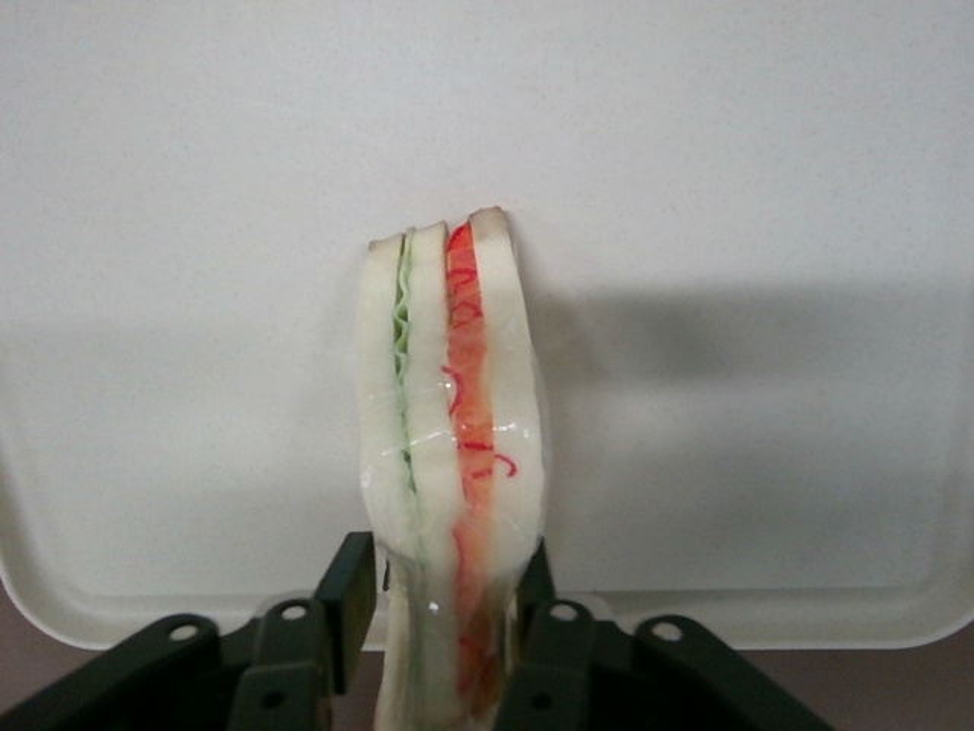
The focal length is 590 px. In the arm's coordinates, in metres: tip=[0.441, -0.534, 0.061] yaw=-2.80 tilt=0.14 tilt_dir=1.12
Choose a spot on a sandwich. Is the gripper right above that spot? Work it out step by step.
Sandwich: at (449, 457)
Going straight down, the gripper lands at: (447, 562)
Error right in the picture ~ 0.005 m
Error up in the picture ~ 0.037 m
Picture right, in the arm's axes = (cos(yaw), sin(yaw)) = (cos(-2.80), sin(-2.80)) = (-0.942, -0.335)
Picture up, in the arm's axes = (-sin(yaw), cos(yaw)) = (0.335, -0.942)
Move = error right * picture right + error up * picture up = 0.005 * (-0.942, -0.335) + 0.037 * (0.335, -0.942) = (0.008, -0.037) m
New position = tip + move = (0.441, -0.534) + (0.008, -0.037) = (0.449, -0.571) m
Distance to move = sqrt(0.008**2 + (-0.037)**2) = 0.038 m
Lined up (within 0.02 m)? 0.038 >= 0.02, so no
